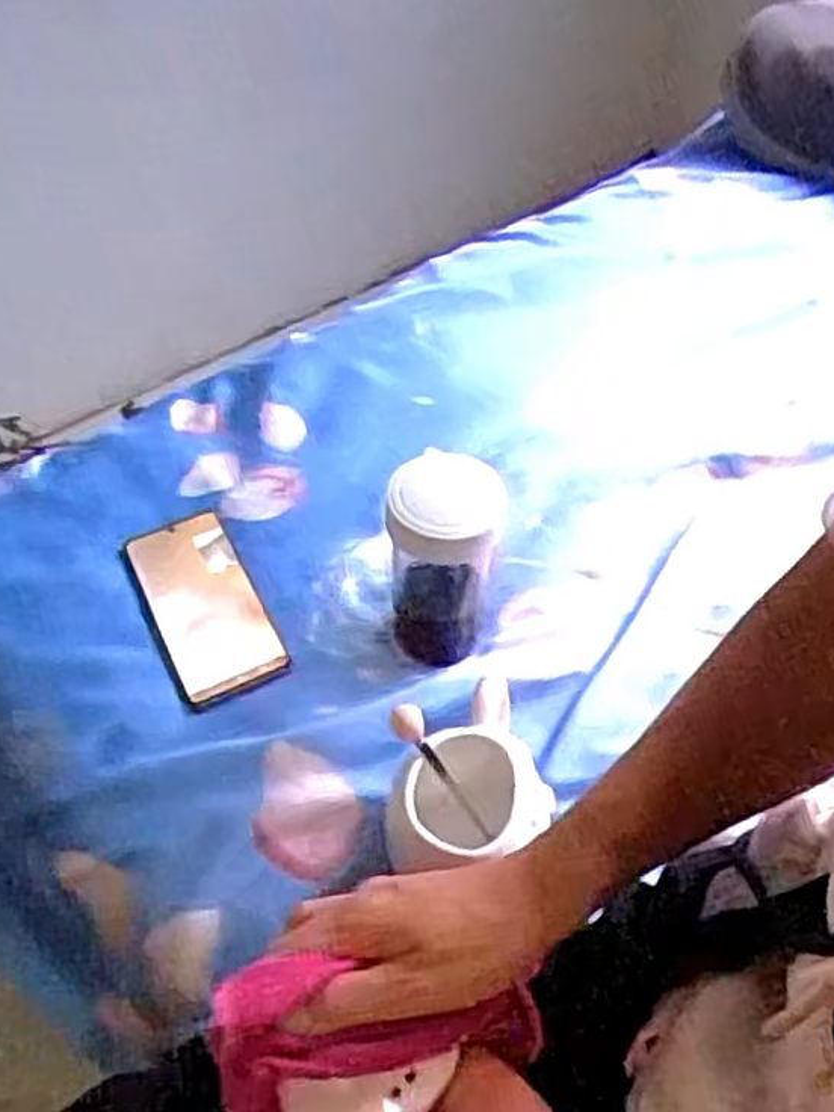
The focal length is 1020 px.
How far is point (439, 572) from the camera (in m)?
0.628
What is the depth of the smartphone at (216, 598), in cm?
72.4
